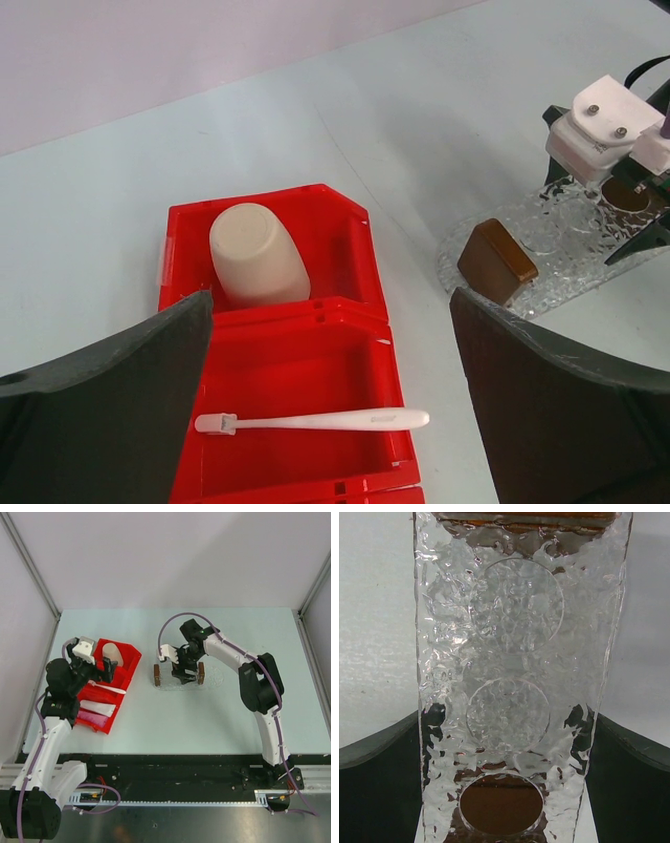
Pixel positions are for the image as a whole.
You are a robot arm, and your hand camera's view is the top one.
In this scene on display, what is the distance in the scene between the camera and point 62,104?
0.487 metres

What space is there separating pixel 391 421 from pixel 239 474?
0.450 feet

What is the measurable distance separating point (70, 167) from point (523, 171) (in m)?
0.538

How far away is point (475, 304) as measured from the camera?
0.131 metres

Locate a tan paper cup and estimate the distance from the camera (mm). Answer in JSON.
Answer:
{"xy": [258, 255], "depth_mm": 327}

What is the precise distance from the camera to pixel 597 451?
2.62 inches

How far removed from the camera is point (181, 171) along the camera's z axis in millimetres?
483

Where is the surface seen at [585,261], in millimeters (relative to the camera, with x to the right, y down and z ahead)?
(231, 5, 380)

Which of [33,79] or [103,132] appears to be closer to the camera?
[33,79]

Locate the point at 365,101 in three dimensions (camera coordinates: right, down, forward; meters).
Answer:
(0.035, -0.198, 0.526)

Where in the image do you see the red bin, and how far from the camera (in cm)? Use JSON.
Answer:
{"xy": [262, 198], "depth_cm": 38.2}

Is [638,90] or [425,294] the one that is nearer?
[425,294]

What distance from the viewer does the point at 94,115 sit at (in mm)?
513

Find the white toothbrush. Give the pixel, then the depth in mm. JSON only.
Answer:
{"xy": [312, 421], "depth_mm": 296}

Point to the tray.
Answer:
(570, 247)

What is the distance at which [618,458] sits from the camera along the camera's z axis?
62 mm

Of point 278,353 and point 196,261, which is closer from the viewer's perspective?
point 278,353

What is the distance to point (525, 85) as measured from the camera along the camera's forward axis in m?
0.528

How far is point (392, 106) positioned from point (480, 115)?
0.109m

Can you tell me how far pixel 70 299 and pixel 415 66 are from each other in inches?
19.83

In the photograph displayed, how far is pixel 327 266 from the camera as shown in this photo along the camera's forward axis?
0.418 meters
